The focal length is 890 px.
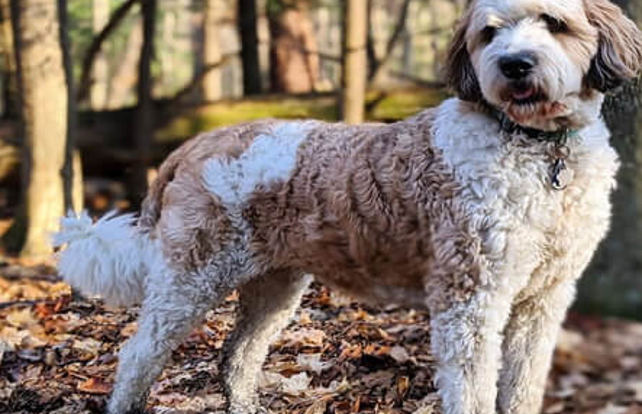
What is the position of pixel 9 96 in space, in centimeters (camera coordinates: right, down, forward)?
(-129, -46, 378)

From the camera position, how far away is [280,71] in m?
5.05

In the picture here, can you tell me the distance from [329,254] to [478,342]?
0.66 metres

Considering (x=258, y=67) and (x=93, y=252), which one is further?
(x=258, y=67)

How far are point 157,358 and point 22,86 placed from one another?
127 centimetres

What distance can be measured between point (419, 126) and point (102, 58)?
1780 mm

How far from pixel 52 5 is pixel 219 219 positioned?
1128 millimetres

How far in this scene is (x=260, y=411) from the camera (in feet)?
10.8

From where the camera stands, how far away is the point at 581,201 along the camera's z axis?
327cm

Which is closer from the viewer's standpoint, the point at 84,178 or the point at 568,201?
the point at 568,201

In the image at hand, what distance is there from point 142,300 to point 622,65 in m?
1.97

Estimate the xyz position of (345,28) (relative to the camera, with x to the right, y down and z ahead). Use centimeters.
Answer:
(14, -102, 512)

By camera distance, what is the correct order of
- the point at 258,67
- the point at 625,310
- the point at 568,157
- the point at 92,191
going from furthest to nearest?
1. the point at 625,310
2. the point at 258,67
3. the point at 92,191
4. the point at 568,157

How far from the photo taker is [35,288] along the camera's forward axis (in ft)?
11.0

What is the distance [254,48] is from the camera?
17.6 ft

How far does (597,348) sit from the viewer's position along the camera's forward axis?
640 centimetres

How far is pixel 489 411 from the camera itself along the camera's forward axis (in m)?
3.42

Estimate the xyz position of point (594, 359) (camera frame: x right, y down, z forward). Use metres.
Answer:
(1.97, 1.10, 6.31)

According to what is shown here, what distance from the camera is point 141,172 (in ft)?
13.6

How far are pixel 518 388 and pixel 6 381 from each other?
209 cm

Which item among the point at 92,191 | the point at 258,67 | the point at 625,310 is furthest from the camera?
the point at 625,310

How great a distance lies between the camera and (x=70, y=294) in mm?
3274
